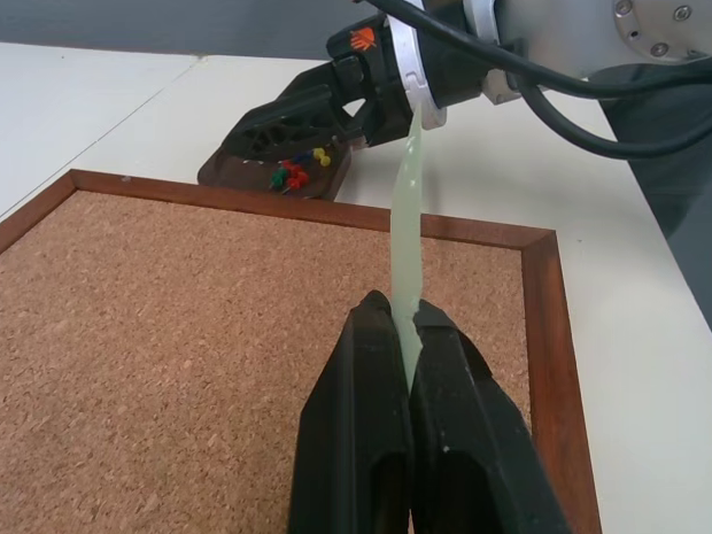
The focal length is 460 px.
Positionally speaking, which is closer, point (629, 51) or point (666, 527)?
point (666, 527)

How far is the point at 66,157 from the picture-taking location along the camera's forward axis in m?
0.33

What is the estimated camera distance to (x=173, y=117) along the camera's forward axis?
0.38 meters

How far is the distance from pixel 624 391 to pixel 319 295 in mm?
135

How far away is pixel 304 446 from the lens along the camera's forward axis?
0.06 meters

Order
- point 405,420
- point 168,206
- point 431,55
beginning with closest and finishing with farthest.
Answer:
point 405,420, point 431,55, point 168,206

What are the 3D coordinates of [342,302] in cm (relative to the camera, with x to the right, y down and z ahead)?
(-0.6, 1.6, 20.2)

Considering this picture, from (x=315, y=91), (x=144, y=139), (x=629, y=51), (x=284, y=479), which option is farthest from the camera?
(x=144, y=139)

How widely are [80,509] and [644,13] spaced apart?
0.26 metres

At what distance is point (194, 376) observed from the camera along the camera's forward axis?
17.2 centimetres

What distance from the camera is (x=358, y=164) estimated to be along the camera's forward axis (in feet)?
1.03

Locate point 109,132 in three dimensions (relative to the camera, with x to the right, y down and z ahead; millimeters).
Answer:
(-197, -108, 360)

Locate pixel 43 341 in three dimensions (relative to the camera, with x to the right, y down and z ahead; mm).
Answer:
(-130, 31, 185)

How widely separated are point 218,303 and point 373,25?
14.8cm

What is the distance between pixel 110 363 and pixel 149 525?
0.07 metres

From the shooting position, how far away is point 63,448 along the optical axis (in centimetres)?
15.1

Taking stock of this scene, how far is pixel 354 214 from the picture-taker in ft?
0.81

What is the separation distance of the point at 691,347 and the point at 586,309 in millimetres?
47

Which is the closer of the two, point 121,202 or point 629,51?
point 629,51

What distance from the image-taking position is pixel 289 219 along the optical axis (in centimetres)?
24.8

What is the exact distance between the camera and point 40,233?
240 mm

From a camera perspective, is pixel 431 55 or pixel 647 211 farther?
pixel 647 211

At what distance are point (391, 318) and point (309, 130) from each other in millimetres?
185
